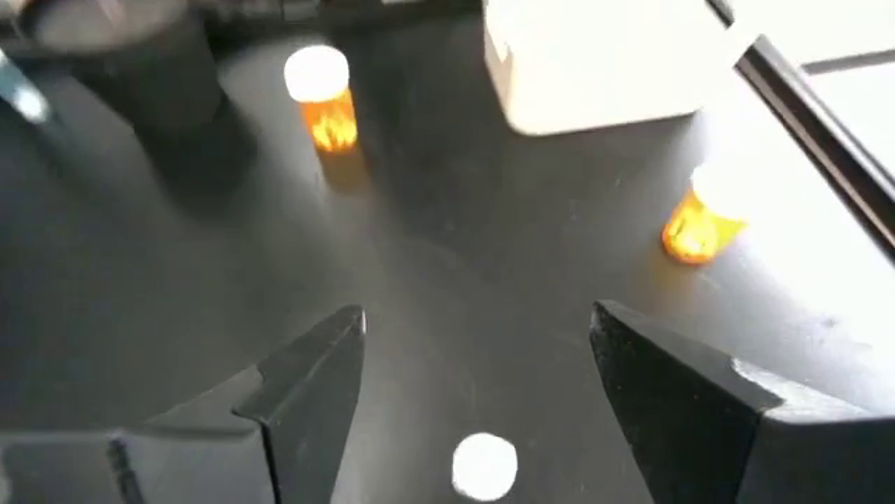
The forward distance from the fingertips along the tool axis to the small pale bottle seen at (484, 464) is 58 millimetres.
